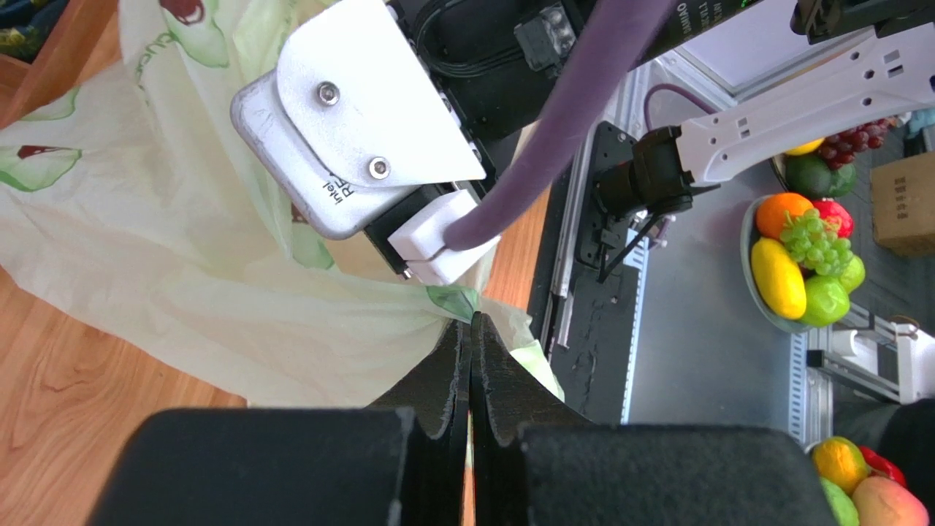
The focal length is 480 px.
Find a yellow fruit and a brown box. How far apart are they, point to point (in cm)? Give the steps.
Yellow fruit: at (777, 275), depth ≈ 67.1 cm
Brown box: at (903, 177), depth ≈ 264.2 cm
Difference across the image ≈ 205.4 cm
Depth difference = 264.2 − 67.1 = 197.1 cm
Distance = √(difference across the image² + depth difference²) = √(205.4² + 197.1²) = 284.7 cm
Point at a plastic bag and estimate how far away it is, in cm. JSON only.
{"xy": [154, 239], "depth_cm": 27.2}
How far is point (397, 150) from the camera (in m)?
0.121
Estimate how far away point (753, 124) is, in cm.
40.7
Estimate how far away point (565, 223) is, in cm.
57.8
